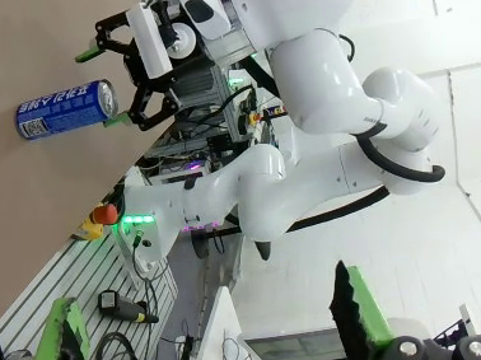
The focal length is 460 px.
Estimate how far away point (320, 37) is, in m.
0.518
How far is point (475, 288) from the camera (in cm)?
290.2
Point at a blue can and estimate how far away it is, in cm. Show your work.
Pixel: (89, 103)
Edges: (60, 91), (70, 128)
Size in the image = √((70 - 60)² + (128 - 91)²) = 38 px
Actual size ≈ 4.8 cm
Distance = focal length × actual size / size in the image = 460 × 4.8 / 38 = 58.1 cm
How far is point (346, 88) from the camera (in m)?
0.535
